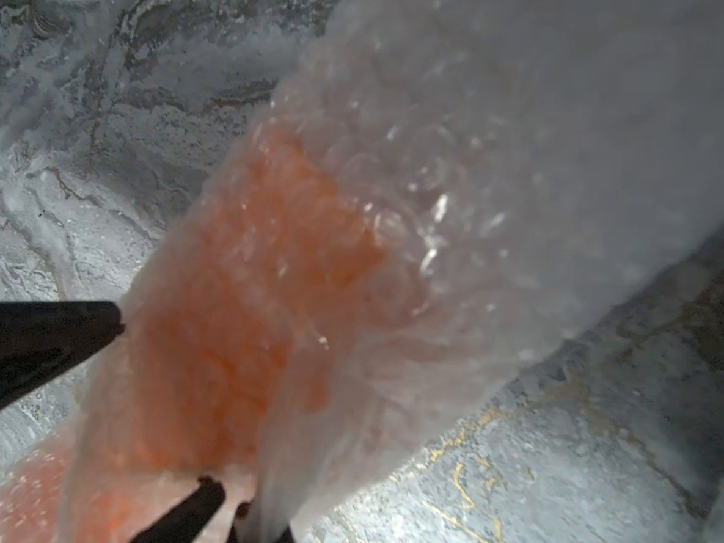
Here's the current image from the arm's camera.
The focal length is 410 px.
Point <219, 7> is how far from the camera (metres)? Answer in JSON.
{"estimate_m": 0.177}
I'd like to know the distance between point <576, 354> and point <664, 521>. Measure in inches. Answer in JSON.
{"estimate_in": 2.1}
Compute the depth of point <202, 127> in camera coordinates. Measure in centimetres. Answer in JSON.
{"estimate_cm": 17.7}
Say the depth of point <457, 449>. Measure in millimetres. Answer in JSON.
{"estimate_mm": 157}
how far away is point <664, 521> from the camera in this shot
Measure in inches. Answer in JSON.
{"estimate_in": 5.8}
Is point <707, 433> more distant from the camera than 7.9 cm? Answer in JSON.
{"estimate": true}
